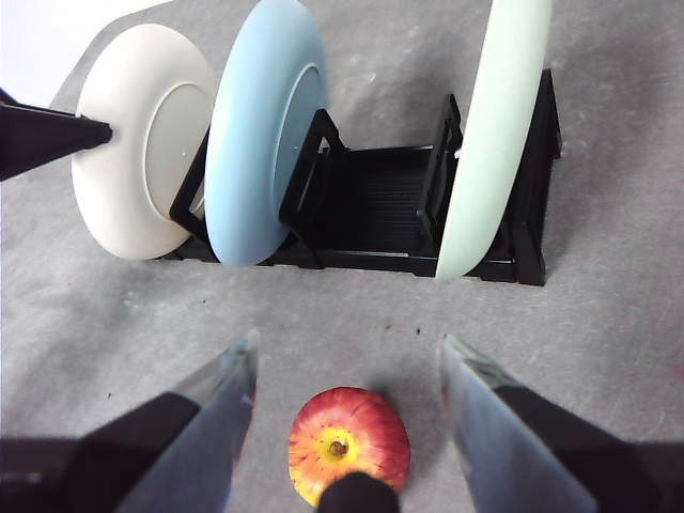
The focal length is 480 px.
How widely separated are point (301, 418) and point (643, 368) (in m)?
0.201

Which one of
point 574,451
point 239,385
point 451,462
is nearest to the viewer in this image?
point 574,451

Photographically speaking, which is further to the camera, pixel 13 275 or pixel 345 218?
pixel 13 275

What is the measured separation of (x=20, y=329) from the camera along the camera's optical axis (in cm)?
56.2

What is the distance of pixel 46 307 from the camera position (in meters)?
0.562

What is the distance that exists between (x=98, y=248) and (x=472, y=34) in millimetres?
479

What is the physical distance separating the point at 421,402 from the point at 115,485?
284mm

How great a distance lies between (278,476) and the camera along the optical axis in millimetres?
345

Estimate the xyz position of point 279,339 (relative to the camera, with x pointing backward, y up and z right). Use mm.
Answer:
(-402, -70, -59)

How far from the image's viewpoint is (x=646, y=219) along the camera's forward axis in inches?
12.59

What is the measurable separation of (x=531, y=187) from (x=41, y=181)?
72.5 cm

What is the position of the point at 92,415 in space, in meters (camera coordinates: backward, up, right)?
(-0.448, -0.149, -0.239)

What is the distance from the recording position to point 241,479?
0.356m

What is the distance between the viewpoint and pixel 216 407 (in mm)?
97

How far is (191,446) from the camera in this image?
0.087 metres

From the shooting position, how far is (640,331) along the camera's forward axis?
0.290 meters

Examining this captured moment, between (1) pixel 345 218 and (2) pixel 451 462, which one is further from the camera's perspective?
(1) pixel 345 218
